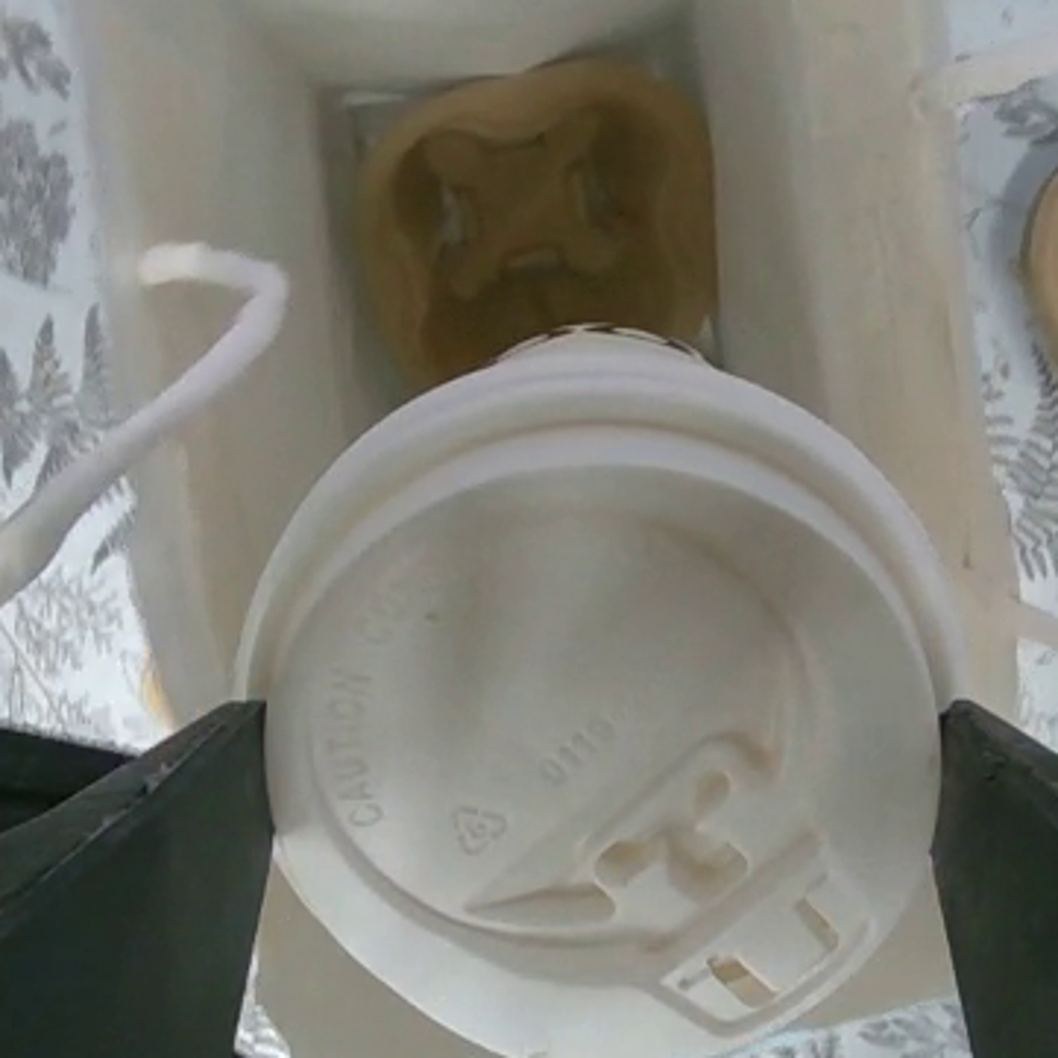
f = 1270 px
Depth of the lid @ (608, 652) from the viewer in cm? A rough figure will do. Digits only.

14

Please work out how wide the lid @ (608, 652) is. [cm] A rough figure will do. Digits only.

8

